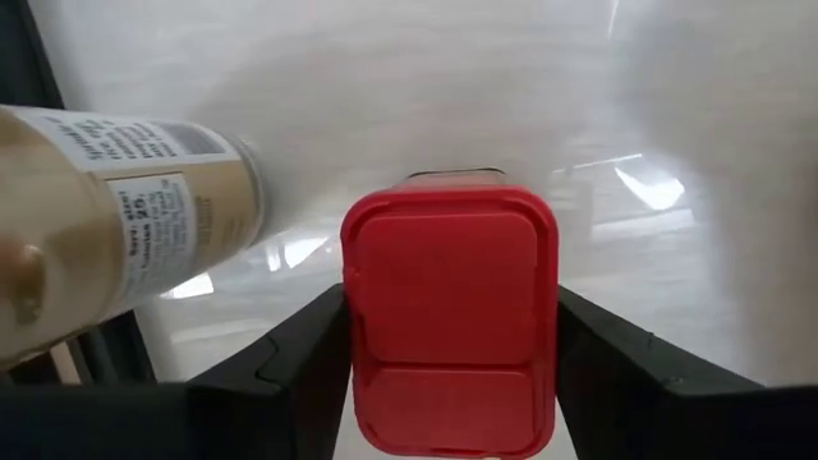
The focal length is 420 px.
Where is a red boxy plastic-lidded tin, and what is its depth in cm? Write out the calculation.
Location: (450, 335)
Edges: (352, 318), (556, 318)
Span in pixels = 556 - 352 = 204 px
Actual span ≈ 4.3 cm
Distance = focal length · actual span / span in pixels = 420 · 4.3 / 204 = 8.9 cm
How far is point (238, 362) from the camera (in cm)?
6.5
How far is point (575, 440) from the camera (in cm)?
8.5
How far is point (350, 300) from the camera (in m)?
0.091
